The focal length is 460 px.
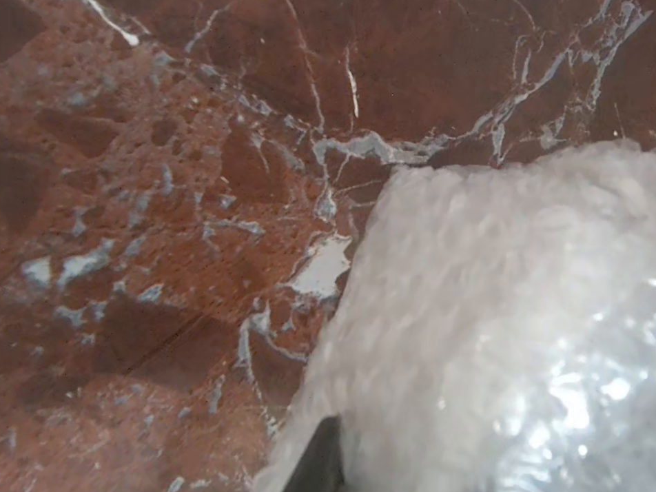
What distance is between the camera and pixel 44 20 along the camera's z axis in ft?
0.400

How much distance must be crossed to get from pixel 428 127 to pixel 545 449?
10.5 cm

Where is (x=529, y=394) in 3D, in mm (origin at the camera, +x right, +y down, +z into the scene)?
(31, 21, 70)

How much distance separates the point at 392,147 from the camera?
0.149 m

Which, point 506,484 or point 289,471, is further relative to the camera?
point 289,471

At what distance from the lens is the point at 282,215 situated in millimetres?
142

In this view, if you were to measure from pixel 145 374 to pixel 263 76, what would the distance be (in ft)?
0.271

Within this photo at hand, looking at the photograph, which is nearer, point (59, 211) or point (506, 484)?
point (506, 484)

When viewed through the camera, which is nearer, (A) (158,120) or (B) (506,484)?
(B) (506,484)

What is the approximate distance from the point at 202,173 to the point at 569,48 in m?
0.141

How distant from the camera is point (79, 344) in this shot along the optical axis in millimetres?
134

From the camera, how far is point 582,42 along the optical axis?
0.536 ft

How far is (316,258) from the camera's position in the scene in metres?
0.146

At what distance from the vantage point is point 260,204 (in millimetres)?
140

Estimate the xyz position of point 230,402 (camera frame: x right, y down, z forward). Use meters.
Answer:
(-0.026, 0.040, 0.145)

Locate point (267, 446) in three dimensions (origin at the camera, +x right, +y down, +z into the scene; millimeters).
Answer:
(-16, 54, 150)

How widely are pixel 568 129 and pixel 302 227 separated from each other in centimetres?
11.0

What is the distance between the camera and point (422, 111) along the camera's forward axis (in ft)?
0.491

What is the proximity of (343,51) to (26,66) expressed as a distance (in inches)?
3.19

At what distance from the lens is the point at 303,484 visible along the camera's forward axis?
83 mm
